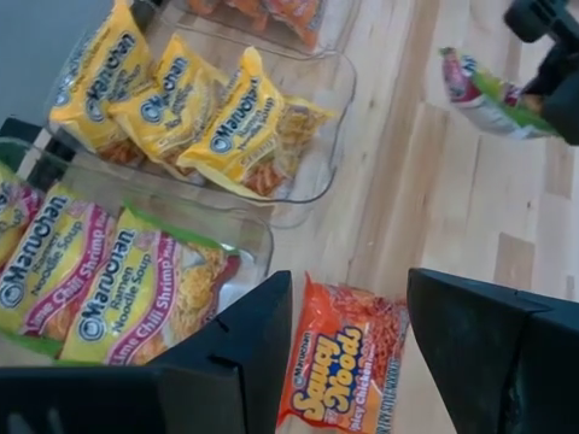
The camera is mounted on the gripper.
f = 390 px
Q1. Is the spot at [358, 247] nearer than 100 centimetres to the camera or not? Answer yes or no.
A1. Yes.

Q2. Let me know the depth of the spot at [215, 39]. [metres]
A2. The spot at [215, 39] sits about 0.510 metres away.

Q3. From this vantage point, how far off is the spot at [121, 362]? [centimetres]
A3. Roughly 32.8 centimetres.

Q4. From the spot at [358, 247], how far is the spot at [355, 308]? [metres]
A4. Around 0.079 metres, point to point.

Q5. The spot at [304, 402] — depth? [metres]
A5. Maybe 0.339 metres.

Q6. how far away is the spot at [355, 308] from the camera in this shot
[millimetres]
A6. 375 millimetres.

